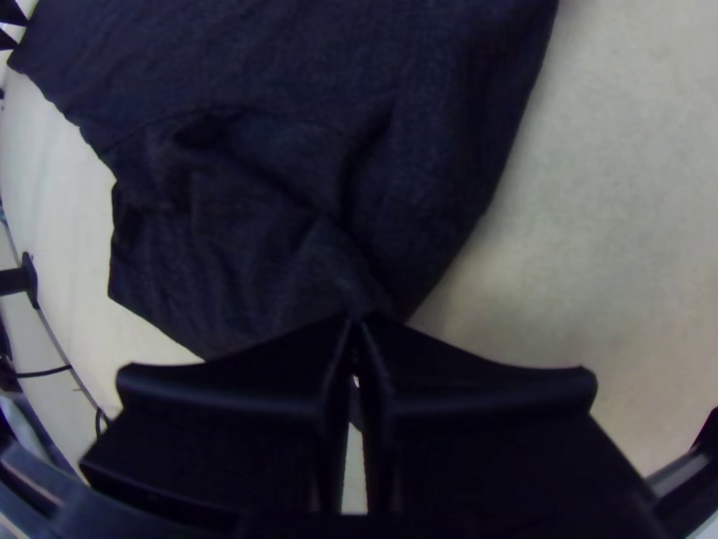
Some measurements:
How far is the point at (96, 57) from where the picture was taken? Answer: The camera's distance to the point at (96, 57) comes out to 16.1cm.
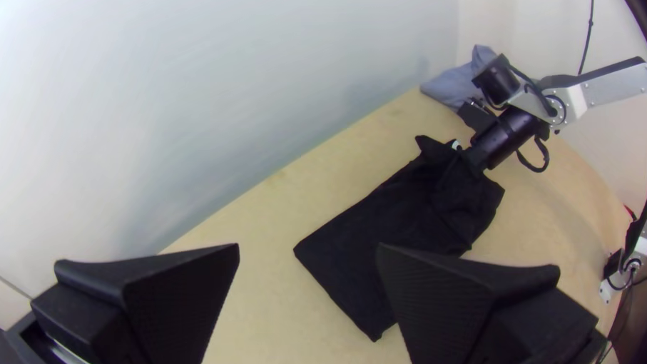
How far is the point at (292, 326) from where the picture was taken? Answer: The camera's distance to the point at (292, 326) comes out to 30.0cm.
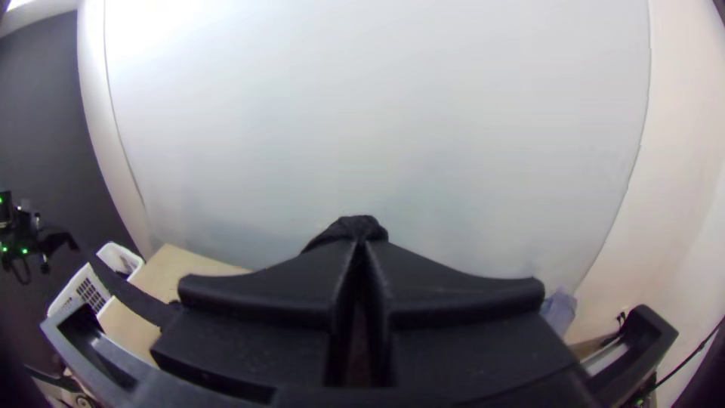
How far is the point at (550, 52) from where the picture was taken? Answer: The camera's distance to the point at (550, 52) comes out to 38.3cm.
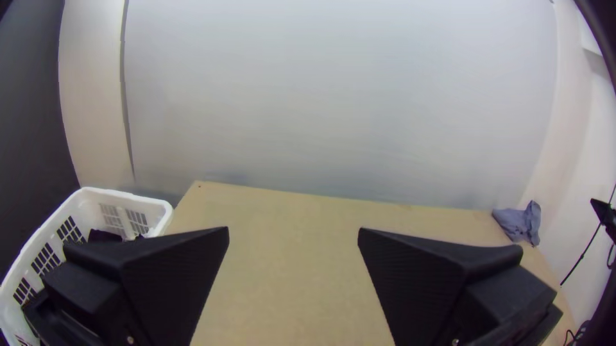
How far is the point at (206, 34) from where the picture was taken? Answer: The camera's distance to the point at (206, 34) comes out to 50.3cm.
